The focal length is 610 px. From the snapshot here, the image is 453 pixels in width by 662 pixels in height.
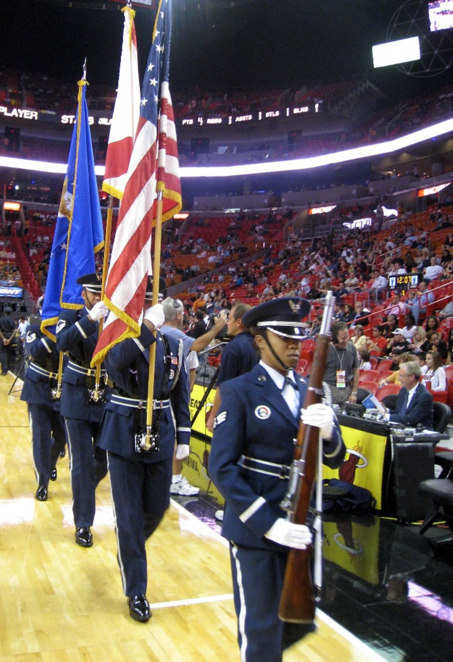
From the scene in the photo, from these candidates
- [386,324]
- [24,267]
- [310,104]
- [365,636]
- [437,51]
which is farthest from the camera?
[310,104]

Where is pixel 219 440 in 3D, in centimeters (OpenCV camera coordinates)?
(-3, 41, 228)

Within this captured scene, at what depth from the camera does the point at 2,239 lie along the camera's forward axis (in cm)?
3198

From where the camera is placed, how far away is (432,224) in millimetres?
20750

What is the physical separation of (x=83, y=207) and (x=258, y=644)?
4668 mm

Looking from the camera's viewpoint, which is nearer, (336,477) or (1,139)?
(336,477)

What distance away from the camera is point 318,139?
3684 centimetres

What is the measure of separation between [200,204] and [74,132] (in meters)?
32.6

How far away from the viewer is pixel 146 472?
3668 millimetres

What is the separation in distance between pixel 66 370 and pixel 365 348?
281 inches

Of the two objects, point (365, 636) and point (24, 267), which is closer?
point (365, 636)

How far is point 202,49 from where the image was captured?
115ft

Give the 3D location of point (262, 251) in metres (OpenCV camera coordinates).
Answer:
(1.80, -3.99, 30.92)

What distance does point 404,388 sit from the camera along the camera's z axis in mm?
6539

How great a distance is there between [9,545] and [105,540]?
2.37 ft

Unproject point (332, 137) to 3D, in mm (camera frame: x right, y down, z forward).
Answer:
(6294, -11516, 36500)

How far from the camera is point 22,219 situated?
113 feet

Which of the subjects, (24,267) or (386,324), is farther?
(24,267)

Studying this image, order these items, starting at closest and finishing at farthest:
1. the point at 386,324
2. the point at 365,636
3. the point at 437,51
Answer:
the point at 365,636 → the point at 386,324 → the point at 437,51

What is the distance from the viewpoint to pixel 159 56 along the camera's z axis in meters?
4.23

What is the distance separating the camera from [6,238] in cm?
3219

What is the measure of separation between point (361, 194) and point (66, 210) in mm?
27868

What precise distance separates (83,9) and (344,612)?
111ft
